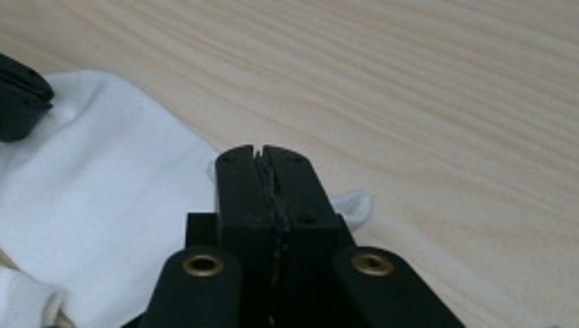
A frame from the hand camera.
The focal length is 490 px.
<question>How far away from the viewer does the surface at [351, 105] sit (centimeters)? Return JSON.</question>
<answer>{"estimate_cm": 21.5}</answer>
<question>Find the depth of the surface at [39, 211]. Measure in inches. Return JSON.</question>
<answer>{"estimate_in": 6.8}</answer>
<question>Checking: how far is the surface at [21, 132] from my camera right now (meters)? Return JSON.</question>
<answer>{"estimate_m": 0.179}</answer>
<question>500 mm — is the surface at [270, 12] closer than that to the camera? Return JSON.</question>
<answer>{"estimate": true}</answer>
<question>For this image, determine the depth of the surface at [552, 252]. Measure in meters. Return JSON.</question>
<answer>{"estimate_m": 0.184}</answer>
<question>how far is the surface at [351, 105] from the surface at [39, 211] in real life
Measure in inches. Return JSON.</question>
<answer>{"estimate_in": 5.3}</answer>
